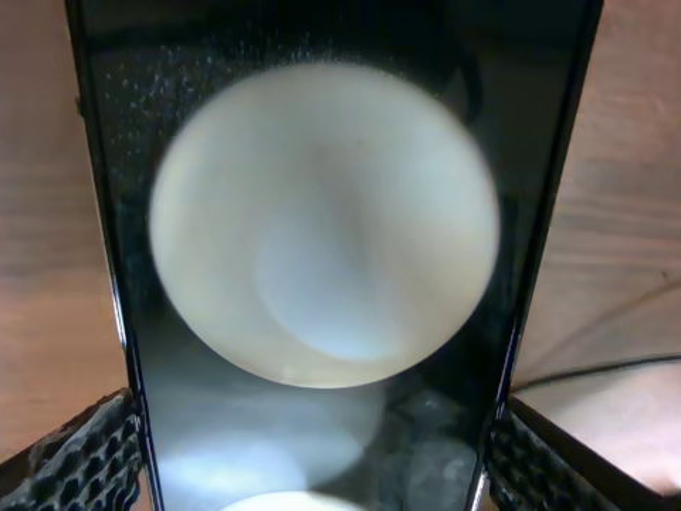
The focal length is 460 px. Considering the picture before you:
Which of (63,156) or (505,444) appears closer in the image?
(505,444)

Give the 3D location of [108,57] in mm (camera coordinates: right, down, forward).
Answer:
(-34, -29, 65)

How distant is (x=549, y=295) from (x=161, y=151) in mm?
186

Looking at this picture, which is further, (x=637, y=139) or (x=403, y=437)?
(x=637, y=139)

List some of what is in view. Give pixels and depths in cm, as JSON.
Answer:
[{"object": "phone", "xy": [324, 256], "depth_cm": 7.7}]

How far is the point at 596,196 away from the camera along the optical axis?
17.6 cm

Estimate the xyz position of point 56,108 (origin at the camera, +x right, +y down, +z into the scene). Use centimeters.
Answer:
(-6.8, -3.5, 10.7)

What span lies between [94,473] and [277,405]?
3.2cm

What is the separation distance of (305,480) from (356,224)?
56 millimetres

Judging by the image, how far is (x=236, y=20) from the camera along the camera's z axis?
0.065 m

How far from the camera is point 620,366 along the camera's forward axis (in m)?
0.273

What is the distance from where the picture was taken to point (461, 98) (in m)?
0.071

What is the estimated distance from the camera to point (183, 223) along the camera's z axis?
0.240 ft

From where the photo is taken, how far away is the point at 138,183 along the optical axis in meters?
0.071

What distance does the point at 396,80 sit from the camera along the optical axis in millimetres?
68

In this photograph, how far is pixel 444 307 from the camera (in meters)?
0.081

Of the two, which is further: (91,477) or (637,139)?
(637,139)

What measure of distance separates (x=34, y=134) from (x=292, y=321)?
0.273 feet
